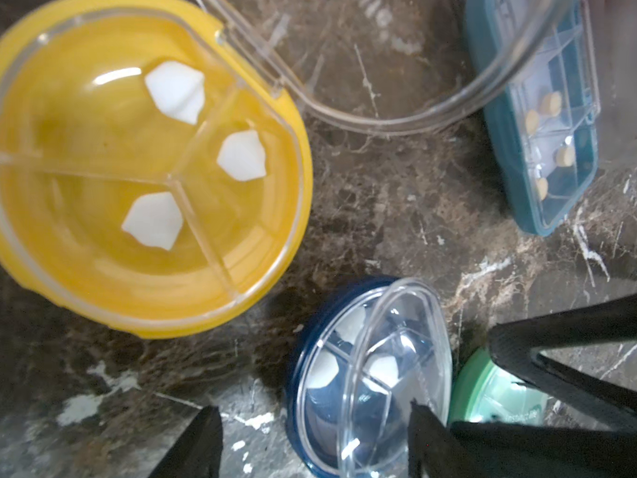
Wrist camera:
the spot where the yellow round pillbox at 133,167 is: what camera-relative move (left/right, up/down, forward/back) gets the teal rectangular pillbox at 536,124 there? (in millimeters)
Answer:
Left 155 mm, then down 37 mm, then back 76 mm
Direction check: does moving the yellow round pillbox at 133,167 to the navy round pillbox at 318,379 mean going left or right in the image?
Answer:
Right
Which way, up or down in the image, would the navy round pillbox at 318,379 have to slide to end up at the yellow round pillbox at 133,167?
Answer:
Up
